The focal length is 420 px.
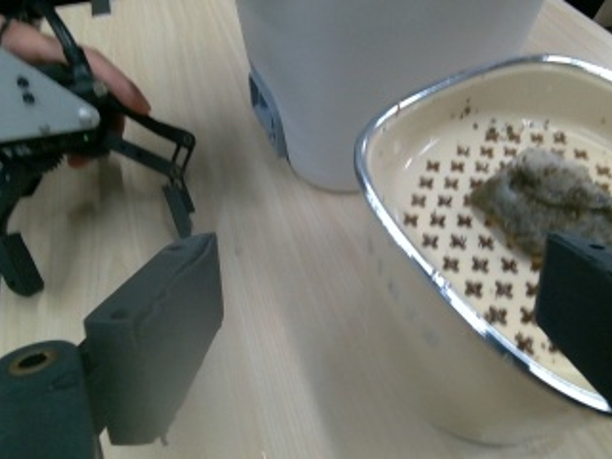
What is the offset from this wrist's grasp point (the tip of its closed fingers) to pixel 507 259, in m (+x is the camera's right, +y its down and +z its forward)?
(0.060, 0.005, 0.044)

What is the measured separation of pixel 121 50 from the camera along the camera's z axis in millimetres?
446

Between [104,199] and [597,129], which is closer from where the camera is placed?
[597,129]

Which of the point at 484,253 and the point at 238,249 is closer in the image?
the point at 484,253

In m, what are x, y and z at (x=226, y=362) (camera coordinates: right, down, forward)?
(-0.045, 0.077, 0.245)

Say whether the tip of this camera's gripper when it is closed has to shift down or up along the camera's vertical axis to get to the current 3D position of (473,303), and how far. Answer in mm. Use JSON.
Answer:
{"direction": "down", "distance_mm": 20}

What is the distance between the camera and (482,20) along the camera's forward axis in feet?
0.700

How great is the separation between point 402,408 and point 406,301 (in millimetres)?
101

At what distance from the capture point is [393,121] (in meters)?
0.169

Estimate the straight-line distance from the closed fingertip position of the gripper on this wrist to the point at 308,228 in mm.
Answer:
187

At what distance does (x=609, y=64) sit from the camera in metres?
0.403

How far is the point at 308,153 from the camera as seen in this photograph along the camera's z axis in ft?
0.947

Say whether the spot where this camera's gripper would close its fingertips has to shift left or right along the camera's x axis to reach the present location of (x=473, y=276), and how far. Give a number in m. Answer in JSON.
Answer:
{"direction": "right", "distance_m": 0.045}

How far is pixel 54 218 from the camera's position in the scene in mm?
316

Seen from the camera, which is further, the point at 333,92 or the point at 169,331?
the point at 333,92

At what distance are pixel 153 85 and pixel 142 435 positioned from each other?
0.396m

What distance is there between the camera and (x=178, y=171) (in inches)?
10.91

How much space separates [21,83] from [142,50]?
26.7 cm

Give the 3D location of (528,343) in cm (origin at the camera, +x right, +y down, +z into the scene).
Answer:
(7.6, 3.9, 13.5)

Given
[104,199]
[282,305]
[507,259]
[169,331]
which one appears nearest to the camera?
[169,331]

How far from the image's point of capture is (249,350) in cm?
24.8

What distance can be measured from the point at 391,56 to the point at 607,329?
0.601ft

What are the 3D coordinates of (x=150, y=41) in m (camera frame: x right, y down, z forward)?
(-0.164, -0.200, 0.455)

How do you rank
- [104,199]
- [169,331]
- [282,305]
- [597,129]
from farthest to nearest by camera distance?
[104,199], [282,305], [597,129], [169,331]

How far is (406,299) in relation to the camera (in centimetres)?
15.1

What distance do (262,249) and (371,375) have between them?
0.111m

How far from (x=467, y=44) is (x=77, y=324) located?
283mm
